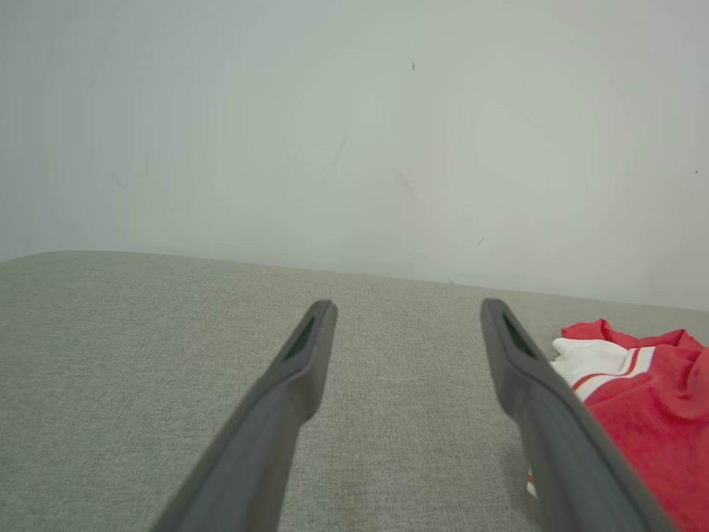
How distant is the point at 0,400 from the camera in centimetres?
22.4

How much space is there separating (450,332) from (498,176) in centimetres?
36.4

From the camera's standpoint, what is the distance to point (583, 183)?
0.60m

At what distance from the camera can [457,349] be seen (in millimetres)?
307

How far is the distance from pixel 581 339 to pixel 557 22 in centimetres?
46.5

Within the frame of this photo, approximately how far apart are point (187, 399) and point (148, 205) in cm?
44.1

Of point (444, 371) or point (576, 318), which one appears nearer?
point (444, 371)

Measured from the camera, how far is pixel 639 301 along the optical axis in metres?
0.73

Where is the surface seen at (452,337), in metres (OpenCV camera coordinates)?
(0.088, 0.065, 0.324)

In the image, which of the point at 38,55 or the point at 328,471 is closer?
the point at 328,471

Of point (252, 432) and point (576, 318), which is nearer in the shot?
point (252, 432)

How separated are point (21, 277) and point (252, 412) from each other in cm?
41.0

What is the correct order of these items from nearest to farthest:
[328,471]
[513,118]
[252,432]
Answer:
[252,432]
[328,471]
[513,118]

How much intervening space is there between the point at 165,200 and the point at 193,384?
0.42 metres

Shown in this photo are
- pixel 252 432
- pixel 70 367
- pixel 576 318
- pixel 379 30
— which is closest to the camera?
pixel 252 432

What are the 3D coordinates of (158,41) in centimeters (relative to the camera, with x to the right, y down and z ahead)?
(-25.5, -29.2, 48.4)

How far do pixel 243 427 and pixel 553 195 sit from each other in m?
0.67

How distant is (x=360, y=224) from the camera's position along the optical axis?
612mm

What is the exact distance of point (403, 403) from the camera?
0.804 ft

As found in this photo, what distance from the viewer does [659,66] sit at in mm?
513

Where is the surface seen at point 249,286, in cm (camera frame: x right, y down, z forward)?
(-10.3, 2.0, 37.3)

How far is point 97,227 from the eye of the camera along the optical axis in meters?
0.59

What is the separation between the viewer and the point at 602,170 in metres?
0.59
